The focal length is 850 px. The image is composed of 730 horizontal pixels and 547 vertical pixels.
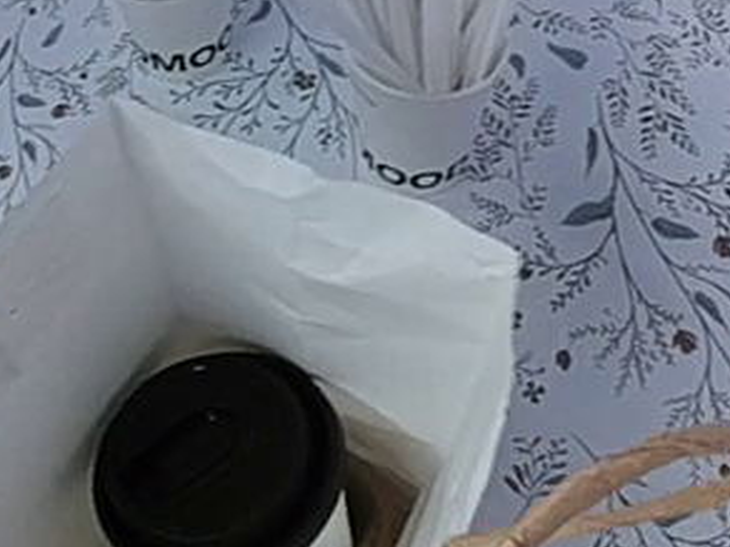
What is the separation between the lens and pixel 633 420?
0.44m

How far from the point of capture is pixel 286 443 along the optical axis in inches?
10.64

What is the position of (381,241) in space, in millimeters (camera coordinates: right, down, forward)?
(4, -8, 205)

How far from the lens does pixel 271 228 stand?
0.726 ft

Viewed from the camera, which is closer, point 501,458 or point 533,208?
point 501,458

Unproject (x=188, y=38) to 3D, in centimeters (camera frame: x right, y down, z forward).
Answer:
(-11.1, -14.4, 50.8)

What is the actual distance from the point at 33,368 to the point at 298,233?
0.269ft

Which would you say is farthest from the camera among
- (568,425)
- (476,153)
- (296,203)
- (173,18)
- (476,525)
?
(476,153)

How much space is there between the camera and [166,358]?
29.5 cm

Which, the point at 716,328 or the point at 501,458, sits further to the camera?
the point at 716,328

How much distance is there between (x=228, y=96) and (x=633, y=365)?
30.5 cm

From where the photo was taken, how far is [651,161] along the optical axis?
20.66 inches

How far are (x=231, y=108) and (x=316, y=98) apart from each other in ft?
0.18

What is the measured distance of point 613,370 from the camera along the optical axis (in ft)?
1.50

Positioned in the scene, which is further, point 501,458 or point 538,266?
point 538,266

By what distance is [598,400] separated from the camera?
0.45 metres

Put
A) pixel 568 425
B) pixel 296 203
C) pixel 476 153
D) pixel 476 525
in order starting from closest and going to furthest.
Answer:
1. pixel 296 203
2. pixel 476 525
3. pixel 568 425
4. pixel 476 153

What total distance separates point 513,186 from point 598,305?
3.64 inches

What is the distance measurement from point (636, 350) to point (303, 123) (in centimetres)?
24.8

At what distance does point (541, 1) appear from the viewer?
0.59 meters

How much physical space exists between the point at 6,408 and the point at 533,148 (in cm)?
39.0

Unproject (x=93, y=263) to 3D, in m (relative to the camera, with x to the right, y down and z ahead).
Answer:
(-0.075, -0.002, 0.227)

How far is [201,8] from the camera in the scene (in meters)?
0.49
